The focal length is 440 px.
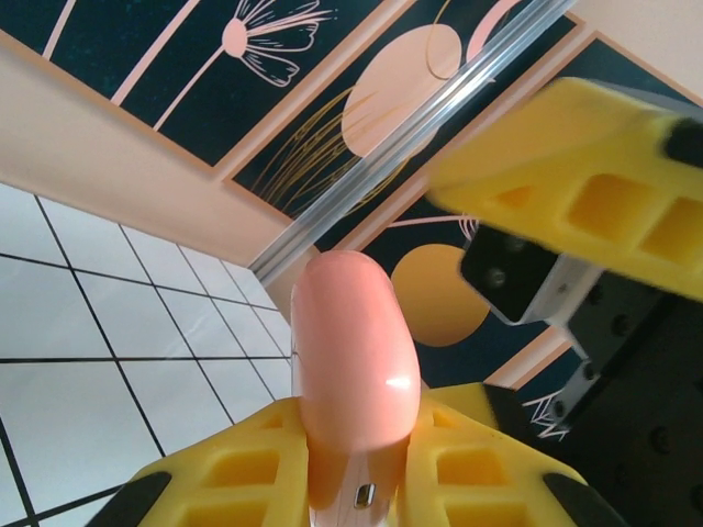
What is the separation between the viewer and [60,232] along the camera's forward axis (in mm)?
409

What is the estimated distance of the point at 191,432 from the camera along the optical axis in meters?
0.359

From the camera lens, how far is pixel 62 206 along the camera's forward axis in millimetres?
440

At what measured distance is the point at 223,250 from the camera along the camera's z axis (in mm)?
737

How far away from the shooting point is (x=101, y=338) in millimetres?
353

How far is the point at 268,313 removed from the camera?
2.289 feet

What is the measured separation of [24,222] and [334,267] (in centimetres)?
40.9

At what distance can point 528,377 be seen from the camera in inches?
26.68

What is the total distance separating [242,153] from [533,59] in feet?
1.802

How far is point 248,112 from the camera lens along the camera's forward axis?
554 mm

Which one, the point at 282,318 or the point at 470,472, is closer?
the point at 470,472

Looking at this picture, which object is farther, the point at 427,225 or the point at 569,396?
the point at 427,225

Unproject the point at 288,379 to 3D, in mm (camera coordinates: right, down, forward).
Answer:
(-82, 152, 583)

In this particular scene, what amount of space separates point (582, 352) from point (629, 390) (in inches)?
0.80

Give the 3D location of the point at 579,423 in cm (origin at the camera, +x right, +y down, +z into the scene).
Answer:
(7.5, 5.1, 14.0)

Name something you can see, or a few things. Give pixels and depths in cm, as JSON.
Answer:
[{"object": "closed case", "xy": [352, 362], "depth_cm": 6.9}]

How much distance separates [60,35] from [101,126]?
3.76 inches

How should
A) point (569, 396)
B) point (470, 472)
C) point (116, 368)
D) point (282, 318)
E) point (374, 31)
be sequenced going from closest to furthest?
point (470, 472) < point (569, 396) < point (116, 368) < point (374, 31) < point (282, 318)
